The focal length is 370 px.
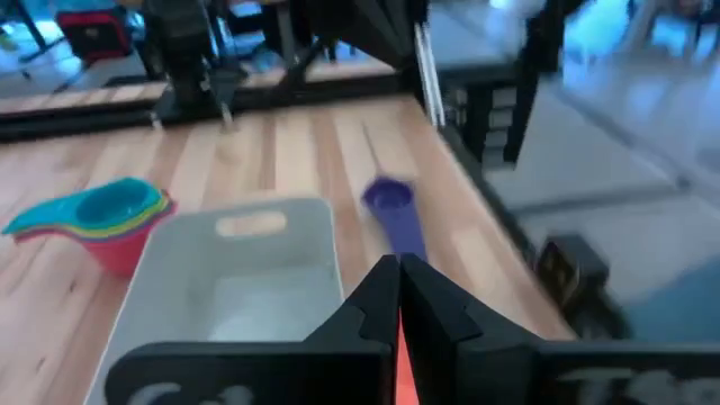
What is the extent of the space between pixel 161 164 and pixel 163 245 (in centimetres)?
25.0

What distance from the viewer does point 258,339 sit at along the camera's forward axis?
0.29 m

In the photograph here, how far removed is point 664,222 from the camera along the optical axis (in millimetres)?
1575

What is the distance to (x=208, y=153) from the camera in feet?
1.67

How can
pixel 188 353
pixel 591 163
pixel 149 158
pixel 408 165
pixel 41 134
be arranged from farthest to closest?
pixel 591 163, pixel 41 134, pixel 149 158, pixel 408 165, pixel 188 353

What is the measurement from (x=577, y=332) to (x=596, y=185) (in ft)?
5.98

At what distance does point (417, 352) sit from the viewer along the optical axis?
0.08 m

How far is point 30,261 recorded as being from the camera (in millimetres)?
366

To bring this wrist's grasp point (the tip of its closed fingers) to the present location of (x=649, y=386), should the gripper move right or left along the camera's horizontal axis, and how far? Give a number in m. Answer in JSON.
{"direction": "right", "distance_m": 0.018}

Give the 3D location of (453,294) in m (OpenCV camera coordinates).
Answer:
(0.019, 0.018, 0.076)

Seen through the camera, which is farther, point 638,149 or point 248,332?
point 638,149

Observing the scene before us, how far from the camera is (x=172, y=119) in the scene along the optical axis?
565 mm

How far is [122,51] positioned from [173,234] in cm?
388.9

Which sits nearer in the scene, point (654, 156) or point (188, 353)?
point (188, 353)

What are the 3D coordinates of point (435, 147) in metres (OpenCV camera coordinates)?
(0.098, -0.079, 0.493)

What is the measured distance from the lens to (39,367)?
0.919ft

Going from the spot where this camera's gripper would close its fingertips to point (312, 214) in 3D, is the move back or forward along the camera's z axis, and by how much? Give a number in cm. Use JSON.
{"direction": "forward", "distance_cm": 21.1}

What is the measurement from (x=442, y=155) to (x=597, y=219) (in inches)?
57.90

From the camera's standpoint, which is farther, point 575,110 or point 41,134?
point 575,110

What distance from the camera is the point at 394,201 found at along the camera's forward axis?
1.295 ft

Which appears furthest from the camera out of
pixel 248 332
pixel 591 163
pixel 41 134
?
pixel 591 163

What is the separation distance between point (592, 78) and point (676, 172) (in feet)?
4.04

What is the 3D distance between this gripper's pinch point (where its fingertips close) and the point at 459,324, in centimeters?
4.7

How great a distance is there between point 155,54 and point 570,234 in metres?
0.57

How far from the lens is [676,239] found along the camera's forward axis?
58.92 inches

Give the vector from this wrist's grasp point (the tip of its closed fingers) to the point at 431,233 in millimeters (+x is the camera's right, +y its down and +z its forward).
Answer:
(59, 8, 262)

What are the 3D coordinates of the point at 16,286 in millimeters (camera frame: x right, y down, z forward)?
(-330, 76, 343)
